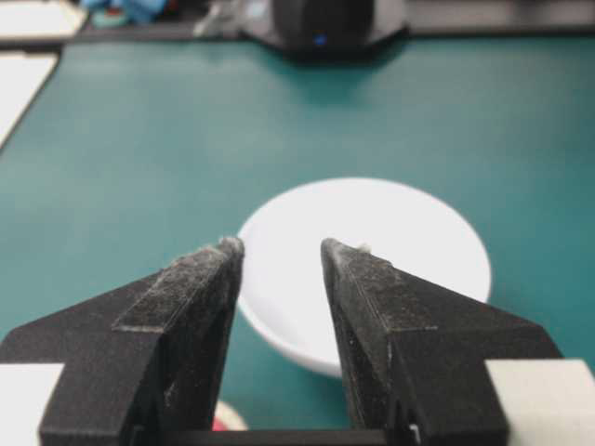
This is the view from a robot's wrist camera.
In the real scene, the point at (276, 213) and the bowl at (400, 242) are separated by 8.9 centimetres, point to point.
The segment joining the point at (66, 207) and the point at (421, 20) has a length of 48.1 centimetres.
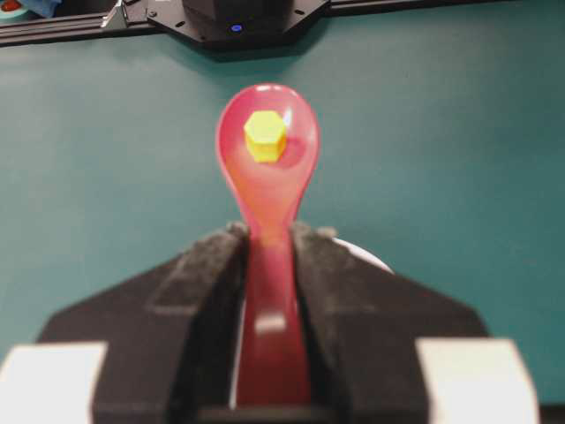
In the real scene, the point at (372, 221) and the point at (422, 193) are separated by 5.1 centimetres, point to point.
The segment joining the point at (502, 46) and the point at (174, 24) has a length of 34.1 centimetres.
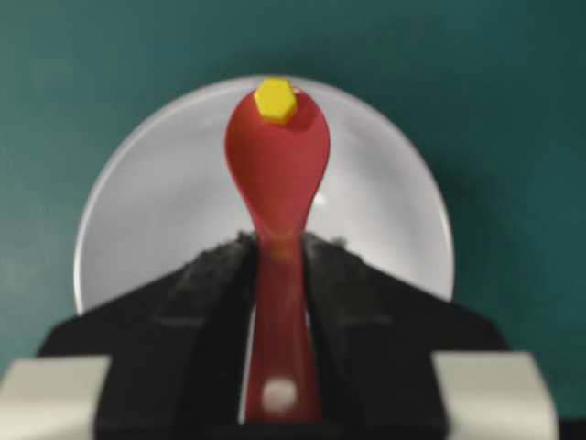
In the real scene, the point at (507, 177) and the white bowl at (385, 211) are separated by 7.9 centimetres, point to point.
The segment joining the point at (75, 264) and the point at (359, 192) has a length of 12.9 centimetres.
